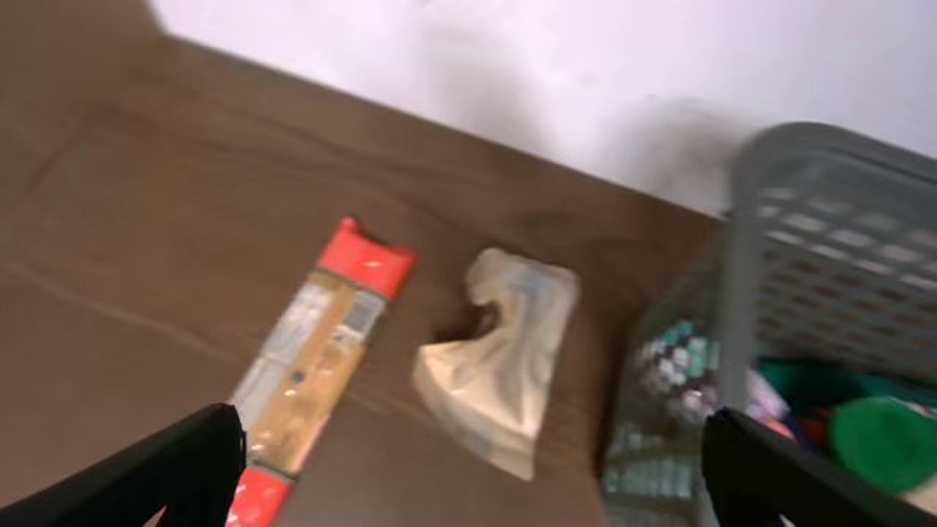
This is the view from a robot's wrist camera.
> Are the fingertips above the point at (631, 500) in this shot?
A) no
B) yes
B
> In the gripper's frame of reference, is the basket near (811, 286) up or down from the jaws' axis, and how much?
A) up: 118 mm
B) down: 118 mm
B
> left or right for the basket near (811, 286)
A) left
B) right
B
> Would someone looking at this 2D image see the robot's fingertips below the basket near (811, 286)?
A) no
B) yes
B
